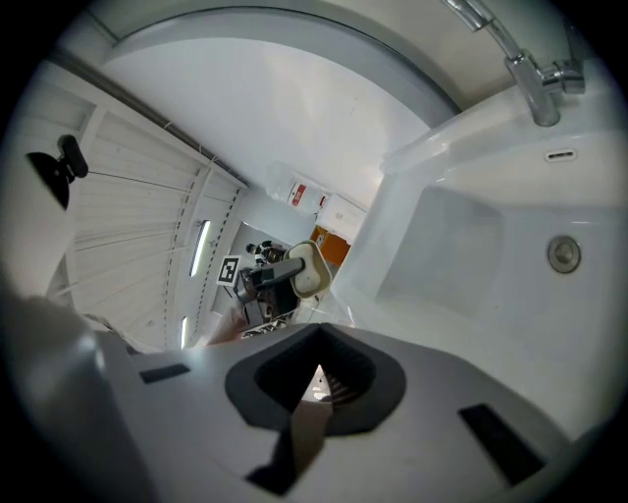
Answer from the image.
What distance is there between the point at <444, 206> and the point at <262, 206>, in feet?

approximately 13 feet

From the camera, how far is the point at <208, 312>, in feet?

approximately 15 feet

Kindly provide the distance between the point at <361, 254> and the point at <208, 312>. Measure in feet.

approximately 21 feet

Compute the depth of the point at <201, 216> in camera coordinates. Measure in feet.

approximately 9 feet

